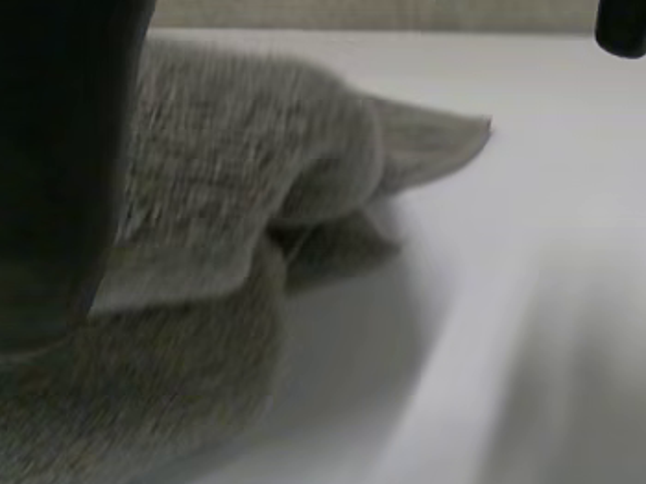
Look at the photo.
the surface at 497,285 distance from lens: 320 millimetres
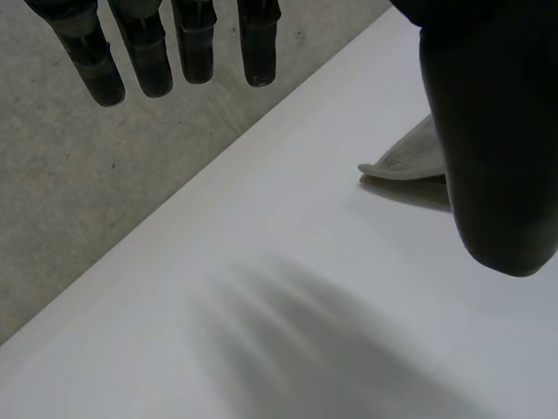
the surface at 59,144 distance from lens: 557 millimetres
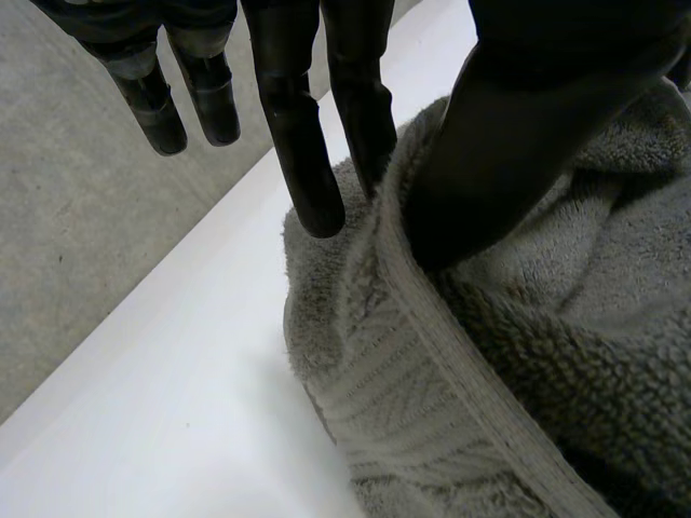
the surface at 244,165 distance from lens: 726 millimetres
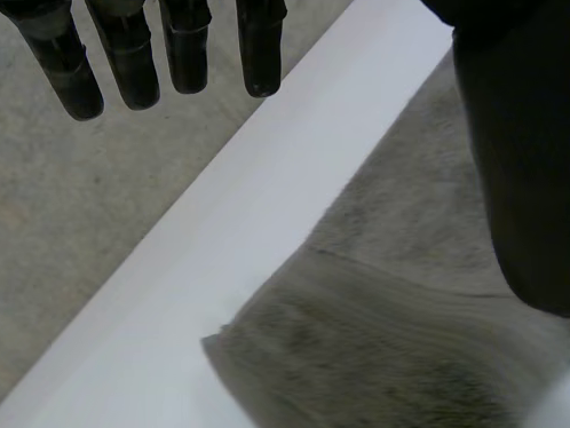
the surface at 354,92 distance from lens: 493 millimetres
